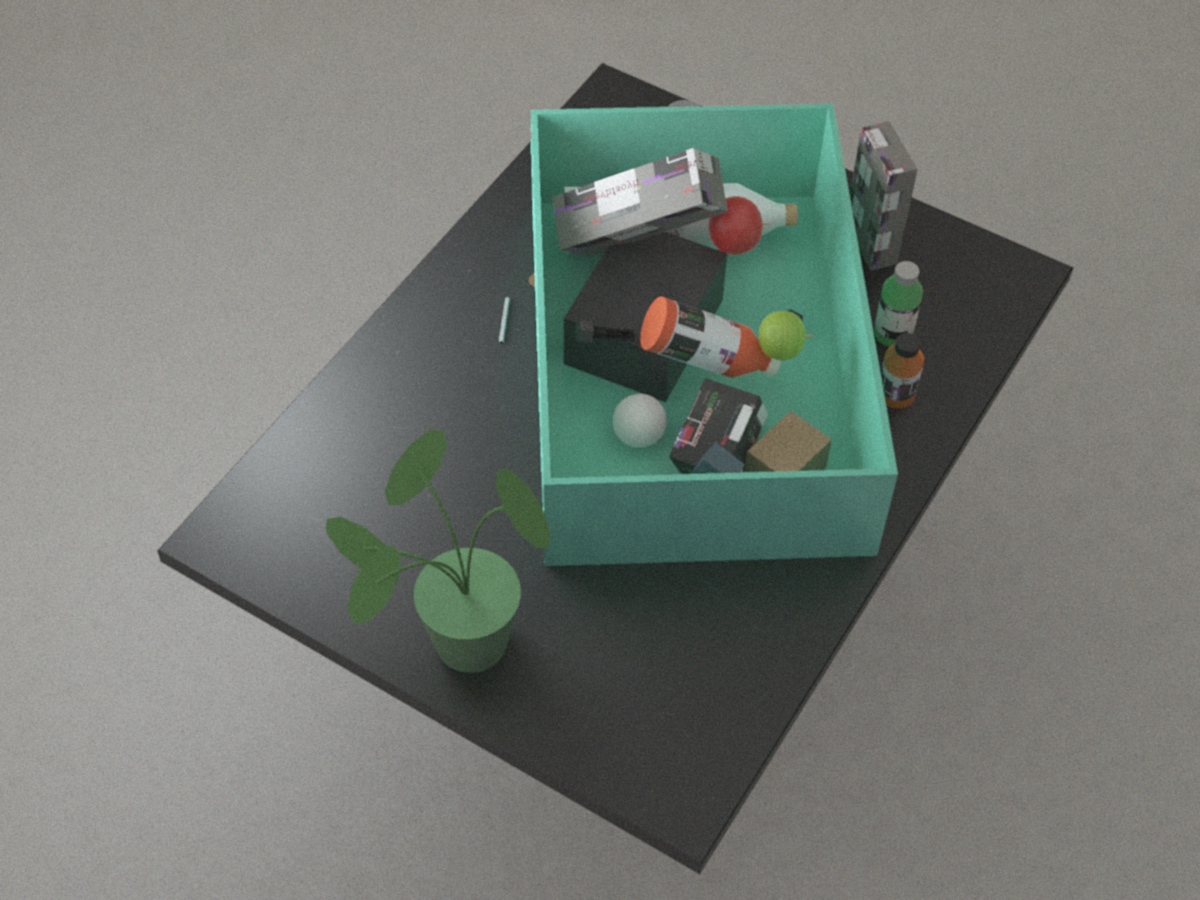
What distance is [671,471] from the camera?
2258 millimetres

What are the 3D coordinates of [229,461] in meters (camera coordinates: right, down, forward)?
(-0.624, 0.019, 3.067)

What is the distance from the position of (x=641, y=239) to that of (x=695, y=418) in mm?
278

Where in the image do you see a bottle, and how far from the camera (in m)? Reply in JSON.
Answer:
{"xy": [902, 371], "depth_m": 2.267}

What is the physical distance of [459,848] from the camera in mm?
2665

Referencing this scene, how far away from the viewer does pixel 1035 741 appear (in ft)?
9.12

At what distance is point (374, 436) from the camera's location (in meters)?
2.29

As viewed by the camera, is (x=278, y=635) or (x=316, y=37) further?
(x=316, y=37)

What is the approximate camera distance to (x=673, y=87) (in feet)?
11.87

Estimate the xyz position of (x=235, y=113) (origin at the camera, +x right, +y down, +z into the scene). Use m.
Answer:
(-0.712, -0.657, 3.556)

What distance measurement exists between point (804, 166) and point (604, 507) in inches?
26.26

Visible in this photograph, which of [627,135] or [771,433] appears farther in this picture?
[627,135]

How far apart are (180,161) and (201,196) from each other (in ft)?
0.34

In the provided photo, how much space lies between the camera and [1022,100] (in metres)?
3.61

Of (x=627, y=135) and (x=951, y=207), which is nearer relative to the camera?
(x=627, y=135)

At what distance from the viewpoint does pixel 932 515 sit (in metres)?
3.02

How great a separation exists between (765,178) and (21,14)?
75.92 inches

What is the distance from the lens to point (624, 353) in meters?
2.28
